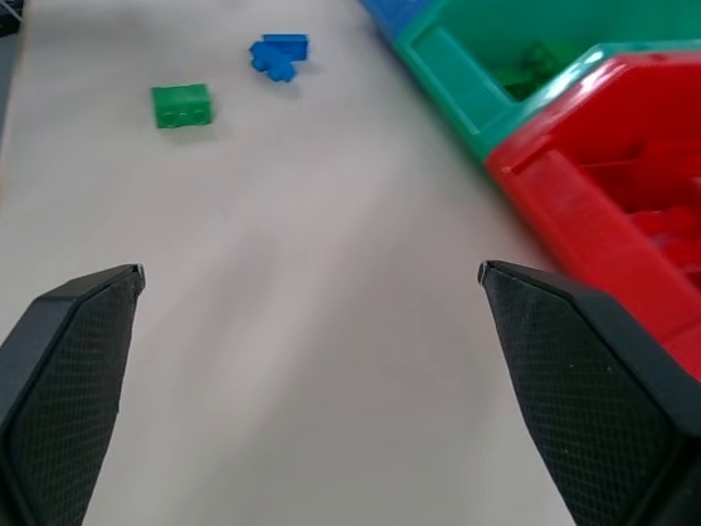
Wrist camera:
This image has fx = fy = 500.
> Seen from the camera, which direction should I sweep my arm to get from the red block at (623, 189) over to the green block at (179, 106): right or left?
Left.
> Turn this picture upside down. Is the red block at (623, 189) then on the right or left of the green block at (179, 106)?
Left.
